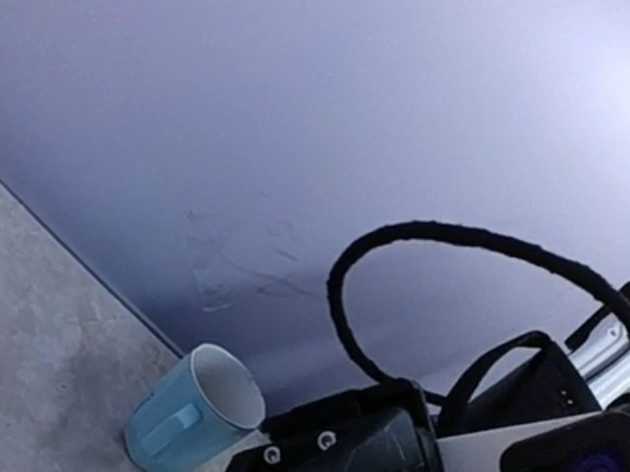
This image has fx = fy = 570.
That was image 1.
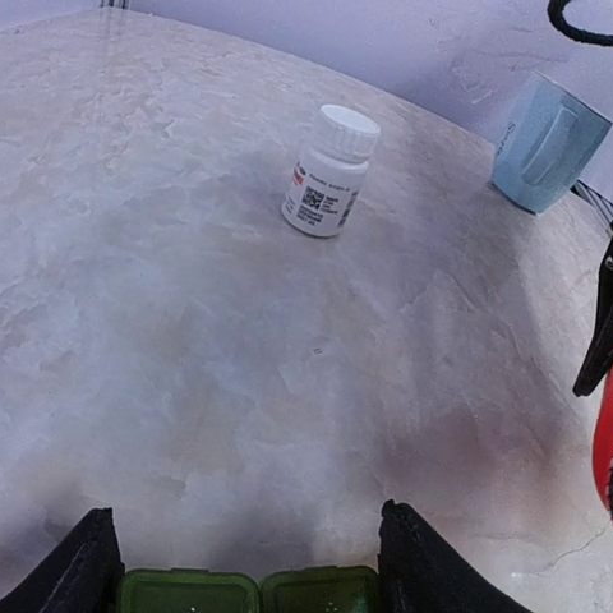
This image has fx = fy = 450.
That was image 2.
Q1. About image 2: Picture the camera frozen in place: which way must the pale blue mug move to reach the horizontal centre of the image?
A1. left

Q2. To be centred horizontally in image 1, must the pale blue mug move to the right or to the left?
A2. right

